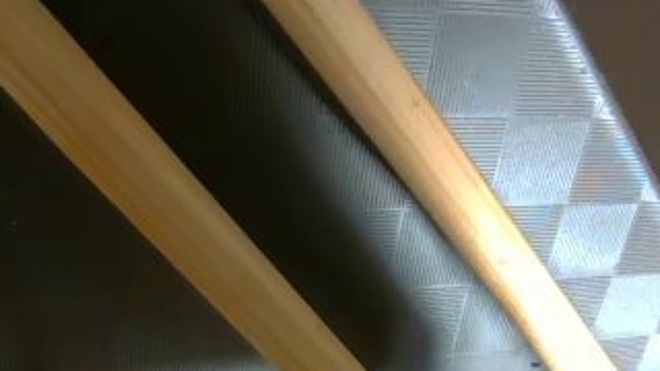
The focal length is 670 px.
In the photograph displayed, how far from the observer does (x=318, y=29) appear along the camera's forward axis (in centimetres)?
6.6

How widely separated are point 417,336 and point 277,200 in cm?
3.2

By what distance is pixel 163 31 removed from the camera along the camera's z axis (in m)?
0.071

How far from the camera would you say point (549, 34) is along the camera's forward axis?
83mm

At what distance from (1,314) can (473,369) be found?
6.9cm

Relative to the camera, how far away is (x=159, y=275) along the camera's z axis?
3.22 inches

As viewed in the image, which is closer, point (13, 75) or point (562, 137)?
point (13, 75)

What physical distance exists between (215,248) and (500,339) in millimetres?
54

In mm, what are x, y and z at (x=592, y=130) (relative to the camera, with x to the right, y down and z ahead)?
(34, -7, 91)

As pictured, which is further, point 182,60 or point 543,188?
point 543,188

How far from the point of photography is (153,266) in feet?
0.267

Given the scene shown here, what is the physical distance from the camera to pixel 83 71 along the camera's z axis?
0.197 feet

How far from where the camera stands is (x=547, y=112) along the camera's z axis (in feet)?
0.288

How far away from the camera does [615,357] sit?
0.365 feet

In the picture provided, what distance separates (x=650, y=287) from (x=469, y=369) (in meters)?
0.031

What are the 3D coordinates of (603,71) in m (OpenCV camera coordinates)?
(0.034, -0.014, 0.087)

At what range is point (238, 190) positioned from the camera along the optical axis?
80 millimetres

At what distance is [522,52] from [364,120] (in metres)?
0.024

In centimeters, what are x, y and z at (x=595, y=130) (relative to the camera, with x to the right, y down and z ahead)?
(3.5, -0.7, 9.1)

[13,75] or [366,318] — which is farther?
[366,318]

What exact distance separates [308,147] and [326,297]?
0.022 metres
